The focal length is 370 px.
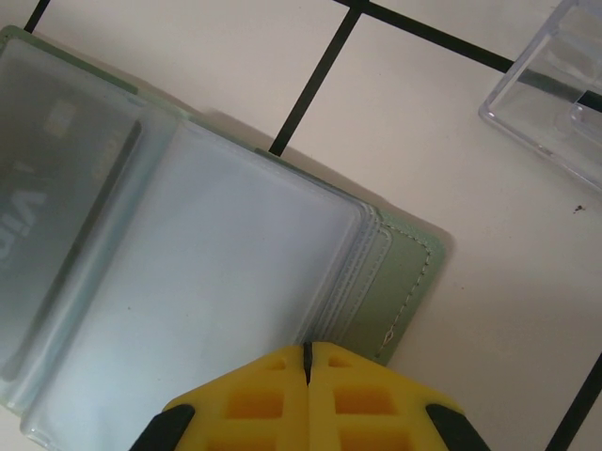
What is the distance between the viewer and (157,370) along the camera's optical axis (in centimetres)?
9.9

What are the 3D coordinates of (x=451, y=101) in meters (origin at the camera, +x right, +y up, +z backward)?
(0.041, 0.035, -0.100)

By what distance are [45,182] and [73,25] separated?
56 mm

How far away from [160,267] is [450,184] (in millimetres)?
81

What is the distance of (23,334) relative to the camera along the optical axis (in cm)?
10.7

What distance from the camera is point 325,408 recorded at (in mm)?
62

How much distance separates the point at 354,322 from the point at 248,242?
34 mm

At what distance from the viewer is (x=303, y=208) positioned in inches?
3.87

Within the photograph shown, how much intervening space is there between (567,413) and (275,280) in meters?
0.078

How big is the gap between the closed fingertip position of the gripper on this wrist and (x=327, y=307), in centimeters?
1.5

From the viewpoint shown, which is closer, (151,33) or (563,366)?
(563,366)

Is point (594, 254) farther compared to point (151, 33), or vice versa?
point (151, 33)

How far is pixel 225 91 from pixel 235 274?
0.056 meters

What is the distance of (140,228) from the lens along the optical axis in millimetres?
103

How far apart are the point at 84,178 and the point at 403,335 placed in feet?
0.328

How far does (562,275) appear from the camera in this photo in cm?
9.2

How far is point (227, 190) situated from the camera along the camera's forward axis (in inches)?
3.96

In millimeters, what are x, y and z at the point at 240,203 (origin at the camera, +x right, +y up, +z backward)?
(-16, 7, -100)

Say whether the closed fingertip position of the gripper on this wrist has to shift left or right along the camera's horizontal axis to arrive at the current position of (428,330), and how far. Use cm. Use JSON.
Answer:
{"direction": "right", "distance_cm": 3.1}

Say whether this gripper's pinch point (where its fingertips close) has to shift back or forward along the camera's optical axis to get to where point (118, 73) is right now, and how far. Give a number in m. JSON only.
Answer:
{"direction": "forward", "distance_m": 0.026}

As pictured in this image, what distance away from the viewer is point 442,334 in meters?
0.095

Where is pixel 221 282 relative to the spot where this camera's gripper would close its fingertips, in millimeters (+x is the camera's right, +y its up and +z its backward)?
(-23, 20, -5)

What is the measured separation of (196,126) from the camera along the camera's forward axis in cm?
10.9

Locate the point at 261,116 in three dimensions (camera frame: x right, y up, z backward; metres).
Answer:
(-0.011, 0.033, -0.109)
